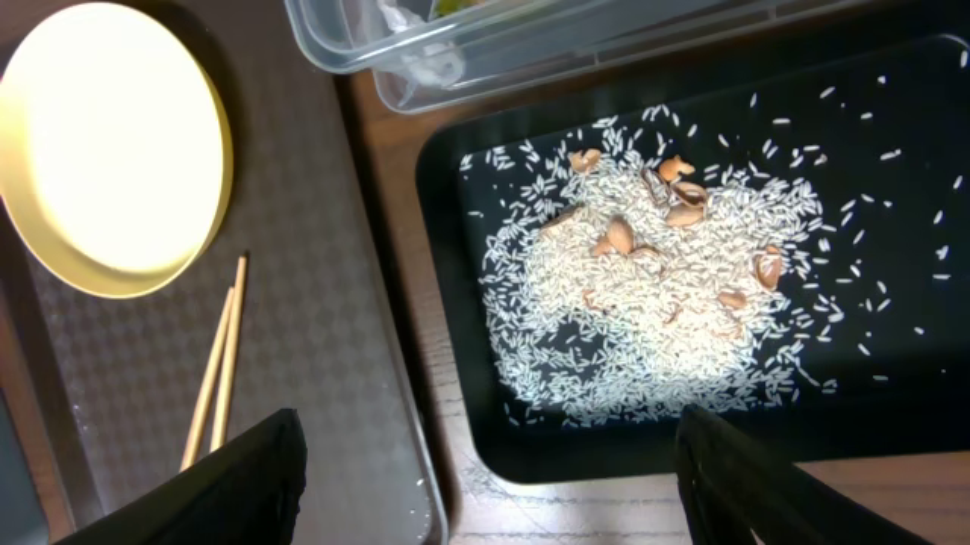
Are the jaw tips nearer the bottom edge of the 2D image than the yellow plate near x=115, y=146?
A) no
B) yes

B

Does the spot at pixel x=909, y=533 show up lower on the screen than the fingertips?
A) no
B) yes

B

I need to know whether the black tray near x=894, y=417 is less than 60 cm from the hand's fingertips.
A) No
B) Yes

B

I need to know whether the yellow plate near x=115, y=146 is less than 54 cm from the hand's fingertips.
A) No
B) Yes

B

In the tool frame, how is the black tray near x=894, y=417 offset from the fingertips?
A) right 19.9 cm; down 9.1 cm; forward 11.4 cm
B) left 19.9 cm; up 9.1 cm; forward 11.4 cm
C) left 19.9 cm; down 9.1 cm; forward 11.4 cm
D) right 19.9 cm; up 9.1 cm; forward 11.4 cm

A

